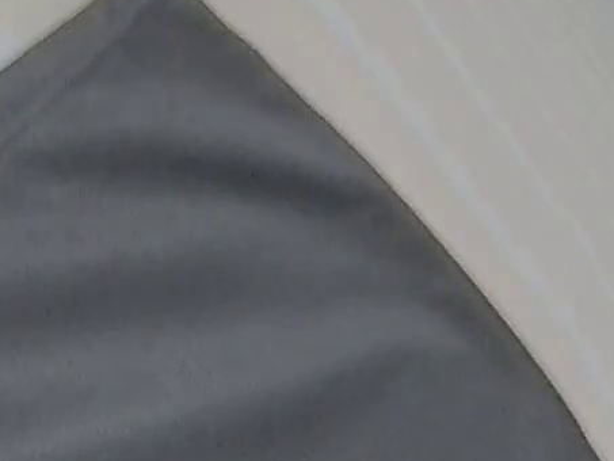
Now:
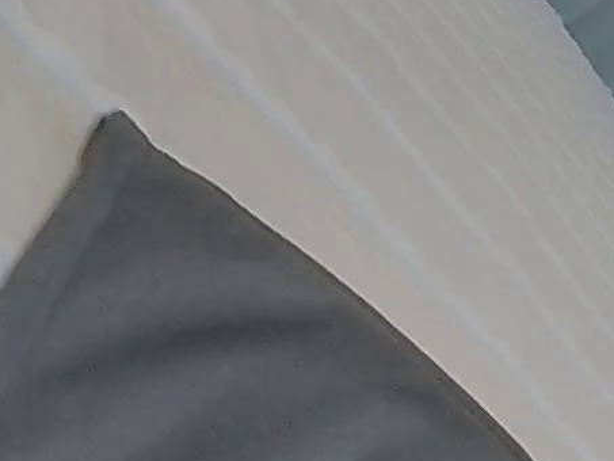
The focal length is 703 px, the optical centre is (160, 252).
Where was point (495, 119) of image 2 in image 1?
[569, 94]
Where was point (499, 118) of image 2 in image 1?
[573, 94]
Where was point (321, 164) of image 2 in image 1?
[372, 68]
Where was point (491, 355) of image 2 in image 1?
[541, 302]
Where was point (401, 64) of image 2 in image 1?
[472, 13]
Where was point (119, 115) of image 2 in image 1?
out of view
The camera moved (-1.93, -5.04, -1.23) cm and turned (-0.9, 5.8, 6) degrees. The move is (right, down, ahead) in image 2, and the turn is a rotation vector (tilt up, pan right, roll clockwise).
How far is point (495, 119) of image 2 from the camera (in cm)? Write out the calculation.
In image 1: (569, 94)
Lens distortion: too large to triangulate
Depth by eye ≈ 50.2 cm
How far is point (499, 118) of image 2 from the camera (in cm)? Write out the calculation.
In image 1: (573, 94)
Lens distortion: too large to triangulate
Depth by eye ≈ 51.4 cm
